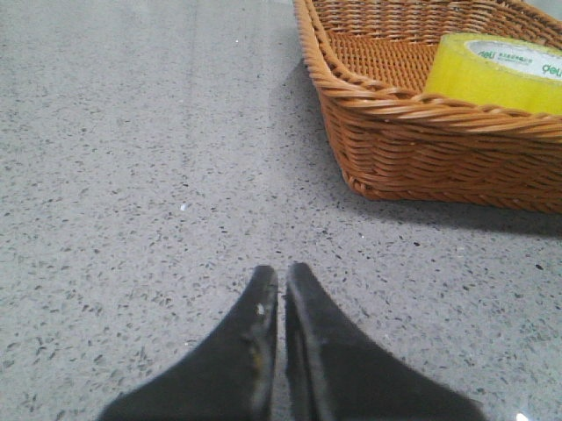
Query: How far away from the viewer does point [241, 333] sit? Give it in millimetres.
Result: 76 millimetres
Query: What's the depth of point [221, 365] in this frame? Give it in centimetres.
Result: 6.5 centimetres
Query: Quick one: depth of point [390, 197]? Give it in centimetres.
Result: 23.0 centimetres
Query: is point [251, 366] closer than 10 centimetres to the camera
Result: Yes
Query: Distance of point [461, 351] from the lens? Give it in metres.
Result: 0.164 metres
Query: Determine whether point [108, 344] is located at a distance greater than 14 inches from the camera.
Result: No
